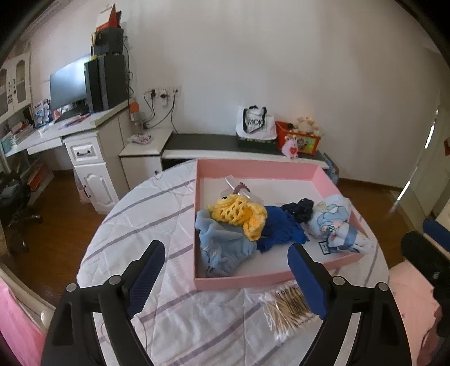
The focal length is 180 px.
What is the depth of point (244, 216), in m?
0.24
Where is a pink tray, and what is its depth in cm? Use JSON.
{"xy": [253, 166], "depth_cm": 36.5}
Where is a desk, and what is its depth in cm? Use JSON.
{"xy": [84, 126], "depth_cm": 64.1}
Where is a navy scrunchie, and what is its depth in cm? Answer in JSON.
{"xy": [299, 208], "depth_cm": 26.2}
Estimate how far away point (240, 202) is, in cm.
25.9
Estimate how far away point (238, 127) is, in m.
1.16
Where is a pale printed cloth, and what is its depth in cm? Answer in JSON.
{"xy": [335, 222], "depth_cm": 22.4}
